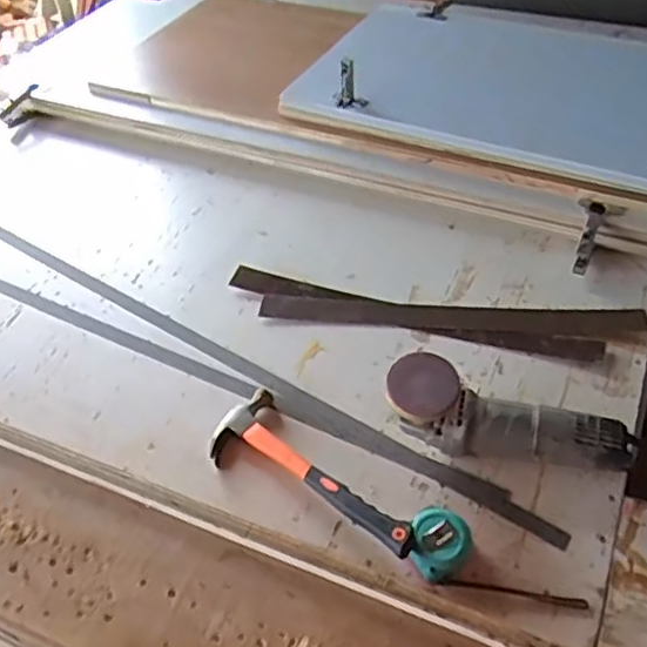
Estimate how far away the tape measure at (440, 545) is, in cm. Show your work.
Opposite edges: (439, 507), (439, 583)
Real size ≈ 7.5 cm
Size in pixels = 583 − 507 = 76 px
Focal length ≈ 720 px
Depth = focal length × real size / size in pixels = 720 × 7.5 / 76 = 71.1 cm
